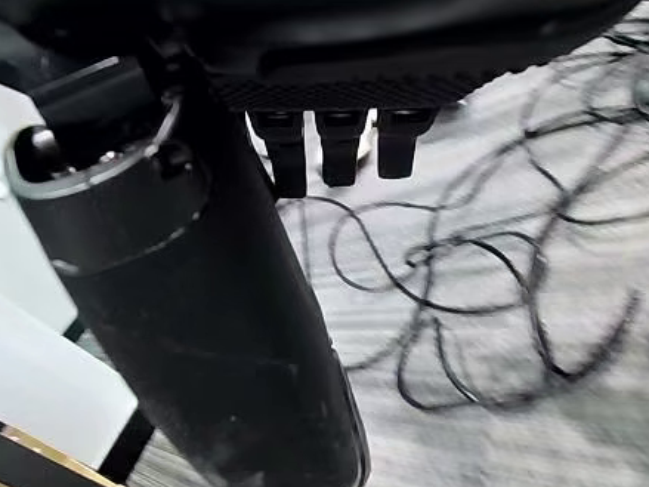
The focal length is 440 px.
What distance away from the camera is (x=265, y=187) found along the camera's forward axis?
0.076m

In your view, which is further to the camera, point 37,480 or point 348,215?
point 348,215

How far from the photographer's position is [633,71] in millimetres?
492

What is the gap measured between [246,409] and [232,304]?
2.3 cm

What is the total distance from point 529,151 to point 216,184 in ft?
1.718

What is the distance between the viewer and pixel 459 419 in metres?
0.374

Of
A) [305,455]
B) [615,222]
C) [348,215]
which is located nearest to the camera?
[305,455]

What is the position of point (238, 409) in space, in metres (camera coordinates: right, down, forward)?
(-0.016, 0.030, 0.080)

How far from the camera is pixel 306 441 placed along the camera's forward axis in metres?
0.092

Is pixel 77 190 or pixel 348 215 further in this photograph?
pixel 348 215

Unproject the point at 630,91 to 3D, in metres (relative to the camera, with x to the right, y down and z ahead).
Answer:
(0.312, -0.157, 0.479)

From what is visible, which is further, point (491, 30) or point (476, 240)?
point (476, 240)

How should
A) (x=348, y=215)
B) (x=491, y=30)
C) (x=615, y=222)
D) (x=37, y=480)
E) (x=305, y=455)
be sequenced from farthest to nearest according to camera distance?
(x=348, y=215)
(x=615, y=222)
(x=37, y=480)
(x=305, y=455)
(x=491, y=30)

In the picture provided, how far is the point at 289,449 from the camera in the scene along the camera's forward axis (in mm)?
91

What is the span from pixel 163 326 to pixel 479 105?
0.653 meters

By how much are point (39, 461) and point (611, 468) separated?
0.372 meters

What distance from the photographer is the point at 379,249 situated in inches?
22.44

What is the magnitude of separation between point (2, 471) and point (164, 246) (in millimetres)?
321

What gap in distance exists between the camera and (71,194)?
0.174ft

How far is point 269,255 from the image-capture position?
0.074m

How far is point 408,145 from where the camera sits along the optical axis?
0.123 metres

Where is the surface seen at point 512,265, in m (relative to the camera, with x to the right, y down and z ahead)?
(0.173, 0.020, 0.433)
